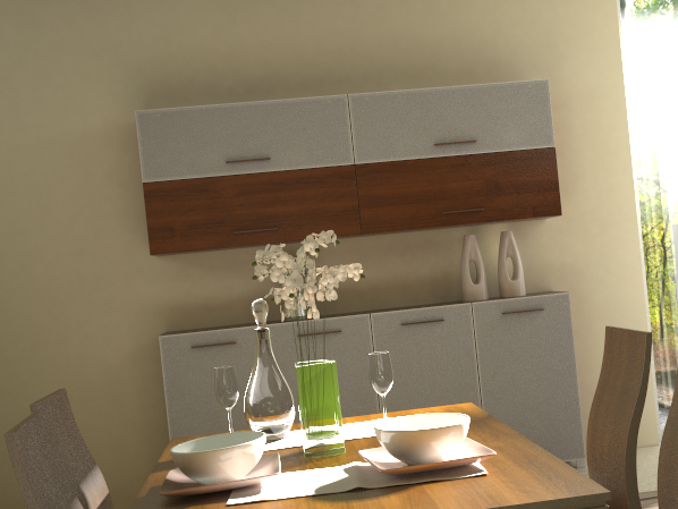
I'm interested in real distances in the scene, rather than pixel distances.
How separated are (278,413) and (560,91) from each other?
3722 mm

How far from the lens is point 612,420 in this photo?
296cm

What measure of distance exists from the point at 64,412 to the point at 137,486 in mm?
3064

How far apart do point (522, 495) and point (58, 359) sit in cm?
428

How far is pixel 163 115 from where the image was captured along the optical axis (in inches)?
218

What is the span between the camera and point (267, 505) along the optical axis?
2202 mm

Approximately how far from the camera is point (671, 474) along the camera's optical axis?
2.51m

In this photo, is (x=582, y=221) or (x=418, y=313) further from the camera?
(x=582, y=221)

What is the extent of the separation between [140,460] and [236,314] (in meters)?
1.00

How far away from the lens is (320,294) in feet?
9.08

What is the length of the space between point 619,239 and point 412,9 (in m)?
1.87

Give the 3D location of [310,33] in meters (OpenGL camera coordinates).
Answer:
(-0.17, 1.30, -5.96)

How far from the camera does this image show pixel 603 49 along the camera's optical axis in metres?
6.08

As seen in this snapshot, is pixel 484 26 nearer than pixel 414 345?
No

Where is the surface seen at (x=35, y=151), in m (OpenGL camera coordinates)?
(-1.71, 0.58, -5.84)

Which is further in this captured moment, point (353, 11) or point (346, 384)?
point (353, 11)

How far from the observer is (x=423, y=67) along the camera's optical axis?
5998mm

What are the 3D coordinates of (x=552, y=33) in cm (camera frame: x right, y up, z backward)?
(130, 134, -606)

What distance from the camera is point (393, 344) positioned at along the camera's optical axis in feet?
18.4

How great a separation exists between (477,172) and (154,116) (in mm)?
1806

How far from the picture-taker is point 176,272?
5878 millimetres
